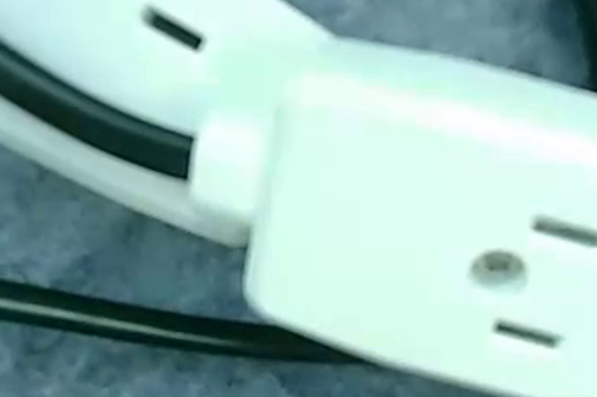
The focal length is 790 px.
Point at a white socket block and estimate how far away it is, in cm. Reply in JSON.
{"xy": [501, 262], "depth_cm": 9.0}
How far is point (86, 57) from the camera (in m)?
0.102
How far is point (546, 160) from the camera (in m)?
0.084
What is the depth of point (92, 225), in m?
0.135
